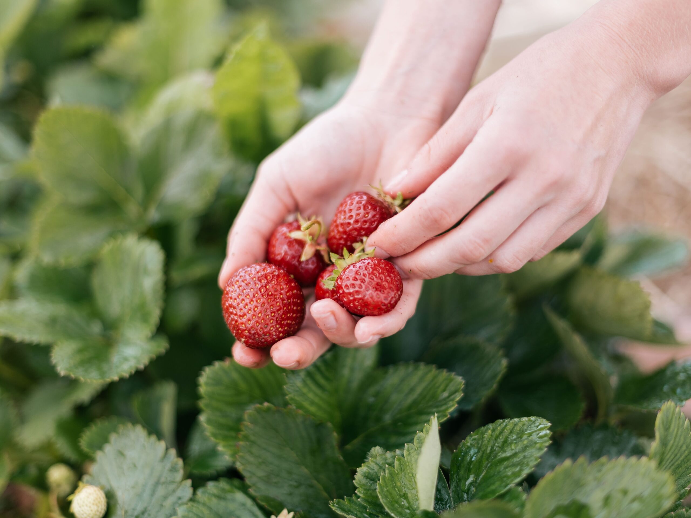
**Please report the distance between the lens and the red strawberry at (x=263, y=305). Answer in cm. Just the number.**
25.3

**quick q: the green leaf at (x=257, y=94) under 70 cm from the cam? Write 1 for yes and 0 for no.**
1

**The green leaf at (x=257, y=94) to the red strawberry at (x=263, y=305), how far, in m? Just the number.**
0.143

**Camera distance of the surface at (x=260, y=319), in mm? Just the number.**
253

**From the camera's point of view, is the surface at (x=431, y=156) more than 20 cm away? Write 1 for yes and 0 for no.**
1

